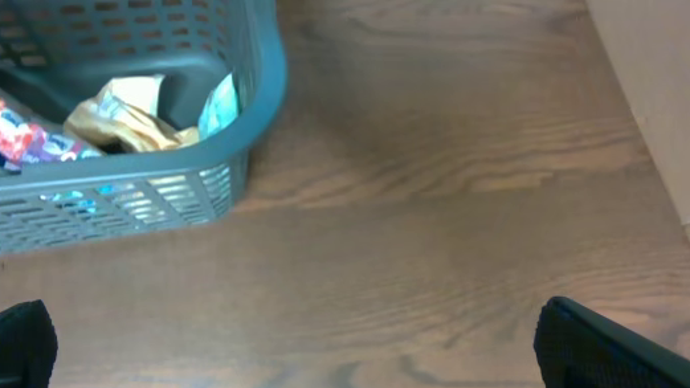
- For this image, is pixel [460, 379] less than 1 meter away from the camera? Return a boolean.
= True
- Depth to pixel [499, 359], please. Report lengths in metres.
= 0.505
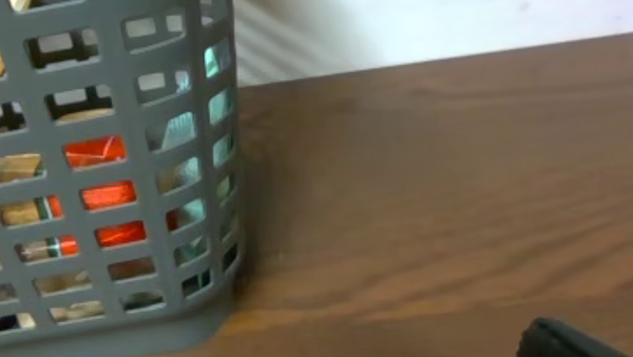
- For this image, is pixel [294, 11] less than 1 meter away from the camera? Return a boolean.
= True
- Depth to pixel [375, 95], please. Report lengths in metres.
= 0.574
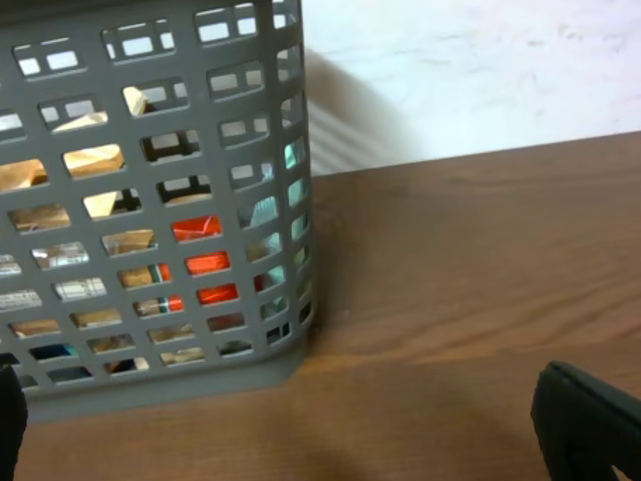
- For this image, is pixel [178, 337] less than 0.2 meters away from the camera? Return a boolean.
= False
- Depth to pixel [2, 211], please. Report lengths in metres.
= 0.208
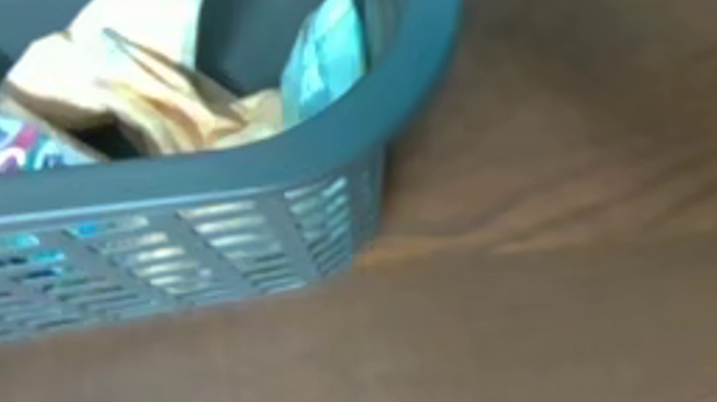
- For this image, is pixel [615, 166] less than 1 meter away from the camera? Return a boolean.
= True
- Depth to pixel [210, 314], please. Report lengths in metres.
= 0.541
